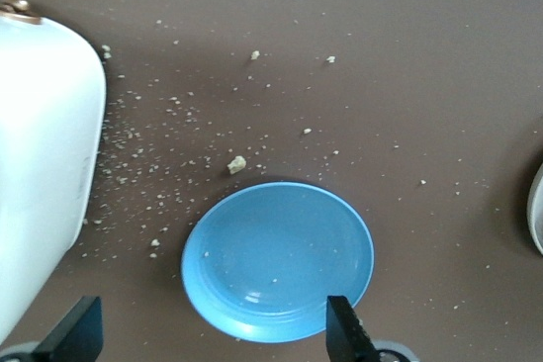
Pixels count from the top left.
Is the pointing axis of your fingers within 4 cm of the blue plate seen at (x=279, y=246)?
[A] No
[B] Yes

A

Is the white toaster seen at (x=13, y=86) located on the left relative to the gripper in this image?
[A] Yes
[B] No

A

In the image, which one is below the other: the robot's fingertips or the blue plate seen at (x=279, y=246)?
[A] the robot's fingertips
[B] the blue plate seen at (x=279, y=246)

A

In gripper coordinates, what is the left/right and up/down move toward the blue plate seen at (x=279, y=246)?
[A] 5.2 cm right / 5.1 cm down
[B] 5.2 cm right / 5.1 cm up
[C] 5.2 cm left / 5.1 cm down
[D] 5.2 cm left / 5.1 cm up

A

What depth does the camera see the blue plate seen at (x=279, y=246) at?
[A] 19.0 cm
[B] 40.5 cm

B

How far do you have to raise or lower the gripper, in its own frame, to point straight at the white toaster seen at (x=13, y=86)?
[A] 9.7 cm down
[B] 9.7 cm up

B

